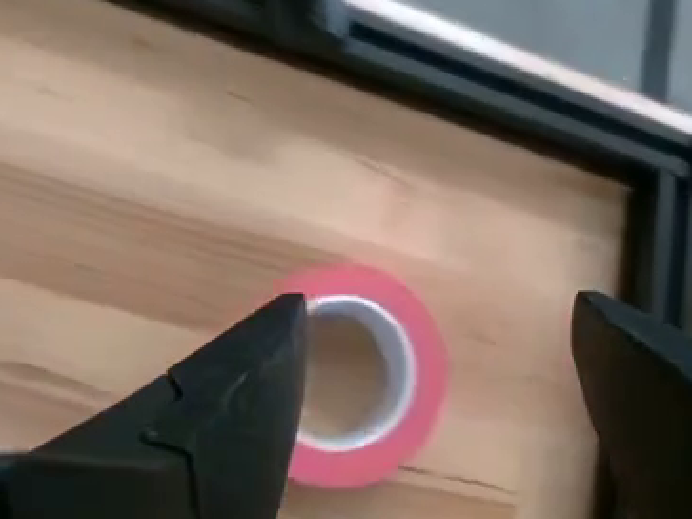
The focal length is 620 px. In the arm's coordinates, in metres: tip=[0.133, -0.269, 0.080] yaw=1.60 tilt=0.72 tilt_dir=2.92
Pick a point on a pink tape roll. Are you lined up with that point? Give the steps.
Pink tape roll: pixel (353, 380)
Going straight down, the gripper lands at: (365, 365)
Gap right in the picture ≈ -0.003 m
Gap up in the picture ≈ -0.005 m
Picture right, in the arm's axes = (cos(yaw), sin(yaw)) = (cos(1.60), sin(1.60)) = (-0.029, 1.000)
Picture up, in the arm's axes = (-sin(yaw), cos(yaw)) = (-1.000, -0.029)
Move = gap right × picture right + gap up × picture up = -0.003 × (-0.029, 1.000) + (-0.005) × (-1.000, -0.029) = (0.005, -0.003) m
Target = tip + move = (0.133, -0.269) + (0.005, -0.003) = (0.138, -0.272) m
Length of the move = √(0.005² + (-0.003)²) = 0.006 m
Lined up (within 0.02 m)? 0.006 < 0.02, so yes
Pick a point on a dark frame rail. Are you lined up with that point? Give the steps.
Dark frame rail: pixel (494, 67)
Going straight down, the gripper lands at: (365, 365)
Gap right in the picture ≈ 0.041 m
Gap up in the picture ≈ 0.100 m
Picture right, in the arm's axes = (cos(yaw), sin(yaw)) = (cos(1.60), sin(1.60)) = (-0.029, 1.000)
Picture up, in the arm's axes = (-sin(yaw), cos(yaw)) = (-1.000, -0.029)
Move = gap right × picture right + gap up × picture up = 0.041 × (-0.029, 1.000) + 0.100 × (-1.000, -0.029) = (-0.101, 0.038) m
Target = tip + move = (0.133, -0.269) + (-0.101, 0.038) = (0.032, -0.231) m
Length of the move = √((-0.101)² + 0.038²) = 0.108 m
Lined up (within 0.02 m)? 0.108 ≥ 0.02, so no
